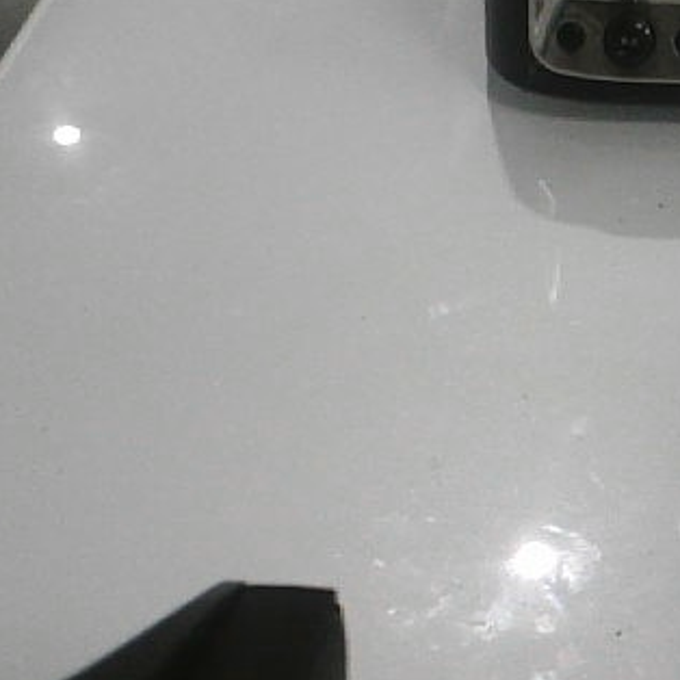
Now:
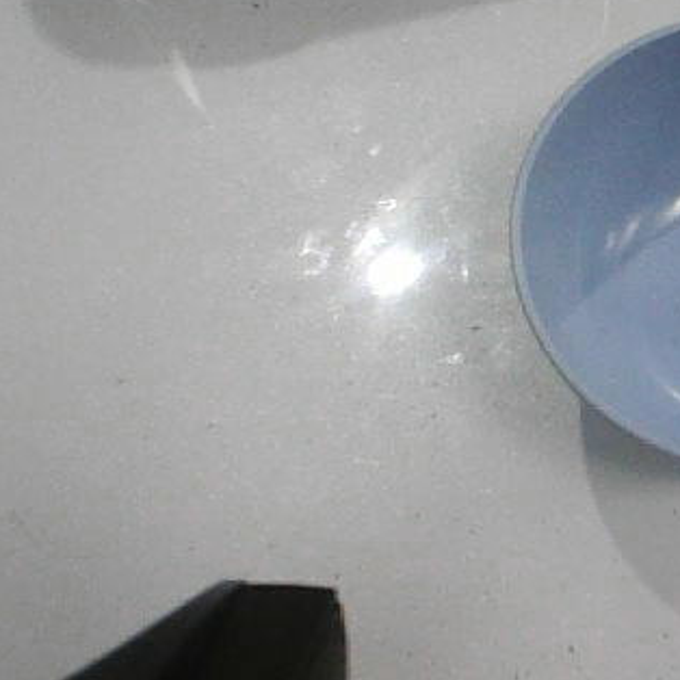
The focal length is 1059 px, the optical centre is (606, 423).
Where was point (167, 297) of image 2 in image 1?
[565, 359]
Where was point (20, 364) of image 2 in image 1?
[458, 375]
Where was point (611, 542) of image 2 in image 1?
out of view
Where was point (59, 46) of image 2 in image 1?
[524, 203]
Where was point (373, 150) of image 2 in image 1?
out of view
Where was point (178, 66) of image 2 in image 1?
[600, 229]
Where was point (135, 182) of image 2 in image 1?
[557, 288]
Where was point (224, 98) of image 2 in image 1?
[627, 253]
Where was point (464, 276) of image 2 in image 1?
out of view
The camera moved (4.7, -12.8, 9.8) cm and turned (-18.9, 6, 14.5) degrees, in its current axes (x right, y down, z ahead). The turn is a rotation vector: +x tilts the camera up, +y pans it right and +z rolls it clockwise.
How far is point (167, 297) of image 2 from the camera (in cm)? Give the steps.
In image 1: (565, 359)
Lens distortion: small
Without the rotation = (565, 359) rotated by (18.9, -6, -14.5) degrees = (383, 17)
Parallax in y = 17 - 297 = -280 px
Pixels from centre = 17 - 423 = -406 px
Depth = (focal length * move down - pixels from centre * move ahead) / parallax = (1059 * (-12.8) - (-406) * 9.8) / (-280) = (-13555.2 - (-3978.8)) / (-280) = -9576.4 / (-280) = 34.2 cm
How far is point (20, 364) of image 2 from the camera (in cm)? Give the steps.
In image 1: (458, 375)
Lens distortion: too large to triangulate
Depth ≈ 33.1 cm
